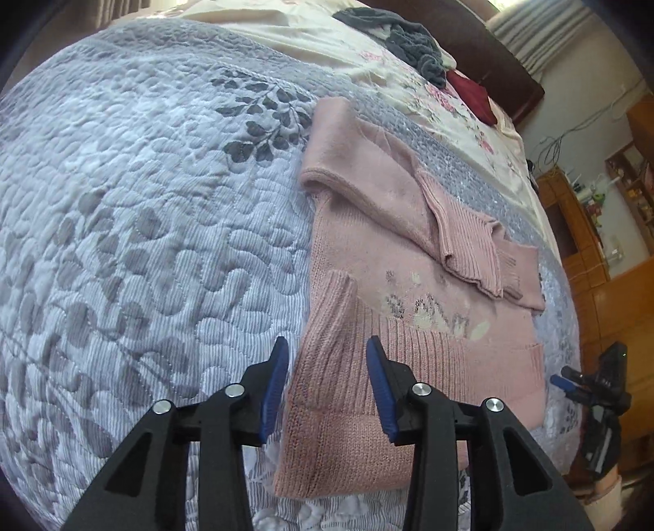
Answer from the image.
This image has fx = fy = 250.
the quilted bedspread located at column 143, row 204 camera depth (inches): 5.1
the sleeves located at column 462, row 229 to the spot at pixel column 349, row 471 dist (inches): 13.0
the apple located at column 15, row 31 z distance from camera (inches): Not visible
